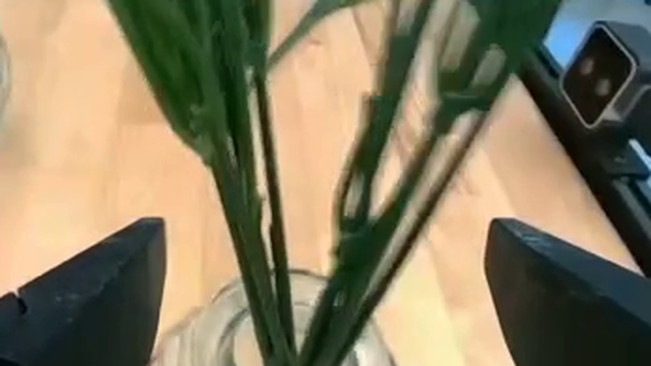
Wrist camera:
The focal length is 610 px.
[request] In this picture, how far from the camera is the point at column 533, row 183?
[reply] Depth: 0.336m.
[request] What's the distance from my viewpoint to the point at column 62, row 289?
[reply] Estimated at 0.074m.
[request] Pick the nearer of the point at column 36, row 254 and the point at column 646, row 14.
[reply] the point at column 36, row 254
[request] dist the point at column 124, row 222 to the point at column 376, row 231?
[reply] Approximately 0.182m.
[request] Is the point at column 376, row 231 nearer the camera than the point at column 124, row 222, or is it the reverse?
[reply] It's the point at column 376, row 231.
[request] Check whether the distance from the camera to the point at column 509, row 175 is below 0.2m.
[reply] no
